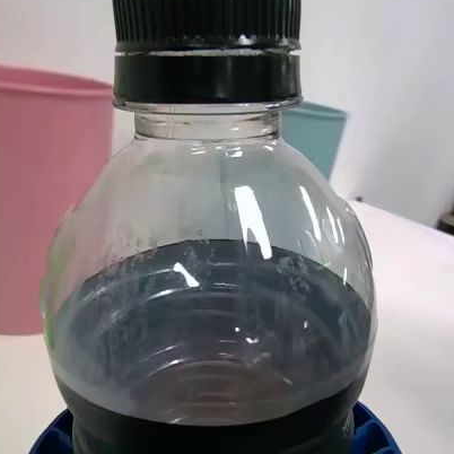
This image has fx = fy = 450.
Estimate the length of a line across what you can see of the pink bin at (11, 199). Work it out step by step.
Real size ~ 26.9 cm
Opposite edges: (31, 70), (31, 334)
Apparent size = 334 - 70 = 264 px
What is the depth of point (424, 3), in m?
0.88
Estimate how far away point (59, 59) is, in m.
0.48
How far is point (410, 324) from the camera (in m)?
0.54
